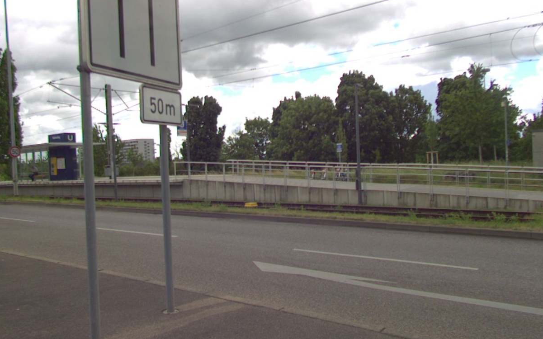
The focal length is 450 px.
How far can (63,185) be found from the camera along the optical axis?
2952 centimetres

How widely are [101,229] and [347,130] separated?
3483 centimetres

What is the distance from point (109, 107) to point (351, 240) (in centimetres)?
2544

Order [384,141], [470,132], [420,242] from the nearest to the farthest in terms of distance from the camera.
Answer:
[420,242]
[470,132]
[384,141]

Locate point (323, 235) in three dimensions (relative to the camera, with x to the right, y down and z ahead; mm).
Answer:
(1103, 1372, 9723)

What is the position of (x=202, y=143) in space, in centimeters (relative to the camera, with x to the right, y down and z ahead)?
(-979, -355, 6316)

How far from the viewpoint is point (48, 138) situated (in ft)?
114

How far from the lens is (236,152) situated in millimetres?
44579

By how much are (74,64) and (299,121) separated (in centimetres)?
4253

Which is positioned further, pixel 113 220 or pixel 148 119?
pixel 113 220

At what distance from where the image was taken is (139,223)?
40.9 feet

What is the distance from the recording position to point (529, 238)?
892 cm

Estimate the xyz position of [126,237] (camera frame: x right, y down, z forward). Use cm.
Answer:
(-326, 149, 998)

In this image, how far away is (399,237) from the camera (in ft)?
30.6

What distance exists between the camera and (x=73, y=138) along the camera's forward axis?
3397 cm

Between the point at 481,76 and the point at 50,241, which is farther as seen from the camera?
the point at 481,76

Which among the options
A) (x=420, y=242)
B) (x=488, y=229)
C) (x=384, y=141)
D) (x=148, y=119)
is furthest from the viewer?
(x=384, y=141)

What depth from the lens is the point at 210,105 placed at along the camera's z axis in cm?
5723

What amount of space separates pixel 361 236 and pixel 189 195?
15314mm

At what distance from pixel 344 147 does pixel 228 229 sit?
96.1 feet

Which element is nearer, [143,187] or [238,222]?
[238,222]

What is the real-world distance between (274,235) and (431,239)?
3.16 metres

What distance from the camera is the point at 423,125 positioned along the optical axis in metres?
43.4
